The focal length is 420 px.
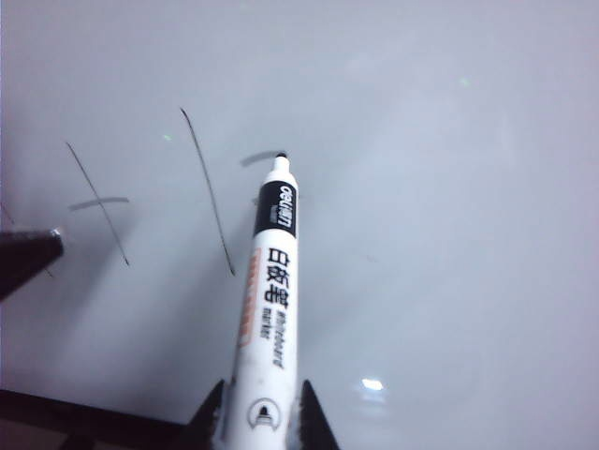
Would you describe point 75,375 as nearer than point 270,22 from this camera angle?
No

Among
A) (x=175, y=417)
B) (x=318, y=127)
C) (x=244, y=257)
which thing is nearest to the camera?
(x=318, y=127)

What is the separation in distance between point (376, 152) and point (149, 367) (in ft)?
1.12

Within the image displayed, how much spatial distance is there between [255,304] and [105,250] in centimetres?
28.7

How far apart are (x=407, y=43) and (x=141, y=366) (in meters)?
0.40

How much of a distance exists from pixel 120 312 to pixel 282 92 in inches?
10.93

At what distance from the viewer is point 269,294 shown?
0.11 metres

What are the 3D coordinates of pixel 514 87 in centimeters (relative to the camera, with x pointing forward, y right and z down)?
(20.1, 9.8, -6.4)

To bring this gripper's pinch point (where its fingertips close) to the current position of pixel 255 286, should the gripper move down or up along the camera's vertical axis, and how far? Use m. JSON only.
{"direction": "up", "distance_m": 0.020}

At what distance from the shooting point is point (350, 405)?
377 mm

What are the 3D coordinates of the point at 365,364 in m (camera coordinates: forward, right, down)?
(0.341, 0.048, 0.112)

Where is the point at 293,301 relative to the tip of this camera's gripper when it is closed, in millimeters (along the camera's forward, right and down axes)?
(19, 6, -16)

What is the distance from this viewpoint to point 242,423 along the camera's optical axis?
0.08 m

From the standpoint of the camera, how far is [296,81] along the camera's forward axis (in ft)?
0.74

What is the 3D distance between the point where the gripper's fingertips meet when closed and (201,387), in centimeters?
37.4

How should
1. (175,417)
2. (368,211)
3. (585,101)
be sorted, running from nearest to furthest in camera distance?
(585,101) → (368,211) → (175,417)

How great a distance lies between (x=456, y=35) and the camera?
196 mm

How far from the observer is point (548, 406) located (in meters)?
0.31

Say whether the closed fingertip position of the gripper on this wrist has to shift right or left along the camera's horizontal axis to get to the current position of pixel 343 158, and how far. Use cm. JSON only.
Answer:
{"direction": "right", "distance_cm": 3.1}

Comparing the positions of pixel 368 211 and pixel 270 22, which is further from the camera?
pixel 368 211

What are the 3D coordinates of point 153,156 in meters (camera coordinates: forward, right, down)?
(0.281, -0.100, -0.044)

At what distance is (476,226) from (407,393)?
0.17m

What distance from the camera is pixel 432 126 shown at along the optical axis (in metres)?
0.22

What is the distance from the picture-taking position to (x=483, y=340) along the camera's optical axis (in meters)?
0.29

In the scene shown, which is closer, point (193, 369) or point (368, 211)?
point (368, 211)

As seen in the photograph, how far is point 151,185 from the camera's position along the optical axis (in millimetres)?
296

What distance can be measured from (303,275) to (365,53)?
156 millimetres
